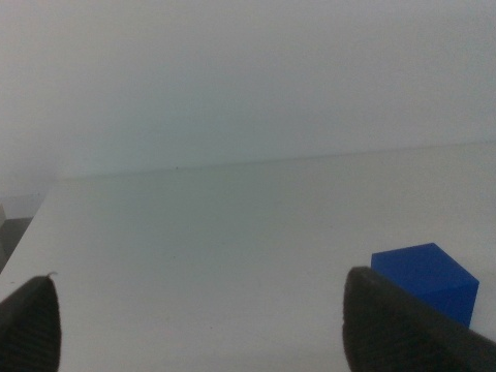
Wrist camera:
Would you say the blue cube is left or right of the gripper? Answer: Right
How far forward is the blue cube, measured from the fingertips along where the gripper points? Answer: 19.0 centimeters
